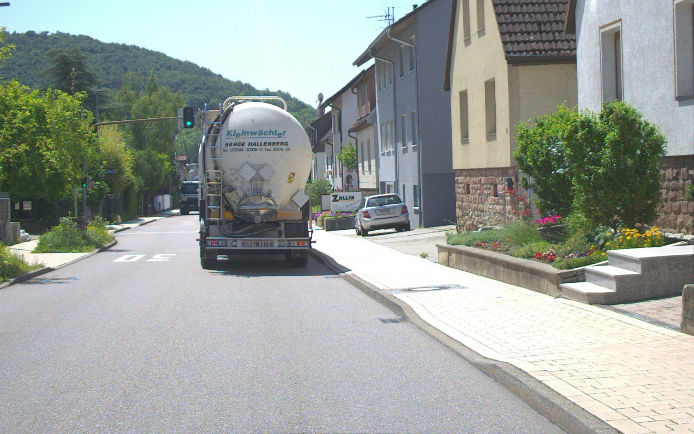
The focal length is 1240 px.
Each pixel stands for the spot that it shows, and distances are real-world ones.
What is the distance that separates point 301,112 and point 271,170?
1585mm

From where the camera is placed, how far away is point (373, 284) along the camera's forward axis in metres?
21.2

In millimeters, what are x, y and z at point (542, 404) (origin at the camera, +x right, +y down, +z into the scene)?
(1412, 1361, 8850)

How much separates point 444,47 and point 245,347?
32676mm

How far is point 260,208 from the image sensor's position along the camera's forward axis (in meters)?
26.3

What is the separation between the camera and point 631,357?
10363 millimetres

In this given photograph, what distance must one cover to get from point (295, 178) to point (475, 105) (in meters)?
10.6

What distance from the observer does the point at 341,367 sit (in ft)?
36.7

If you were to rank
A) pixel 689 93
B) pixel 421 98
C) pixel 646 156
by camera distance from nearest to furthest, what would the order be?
1. pixel 646 156
2. pixel 689 93
3. pixel 421 98

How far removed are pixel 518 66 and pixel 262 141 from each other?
6851mm

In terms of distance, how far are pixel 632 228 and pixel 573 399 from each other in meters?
9.33

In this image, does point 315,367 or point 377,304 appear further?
point 377,304

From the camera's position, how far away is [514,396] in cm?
952

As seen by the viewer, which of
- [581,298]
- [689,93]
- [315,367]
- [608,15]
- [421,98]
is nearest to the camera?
[315,367]

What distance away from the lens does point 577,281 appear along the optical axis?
1560 centimetres

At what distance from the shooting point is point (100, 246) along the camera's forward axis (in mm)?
39410

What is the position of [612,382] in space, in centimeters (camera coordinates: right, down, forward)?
(198, 124, 912)

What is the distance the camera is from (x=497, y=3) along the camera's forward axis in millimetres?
31557

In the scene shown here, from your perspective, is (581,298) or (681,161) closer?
(581,298)

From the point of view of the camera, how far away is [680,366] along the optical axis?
9.68m

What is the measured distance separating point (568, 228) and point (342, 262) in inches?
448

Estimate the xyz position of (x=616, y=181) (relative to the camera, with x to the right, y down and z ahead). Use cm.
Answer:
(374, -42, 1700)

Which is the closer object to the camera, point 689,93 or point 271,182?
point 689,93
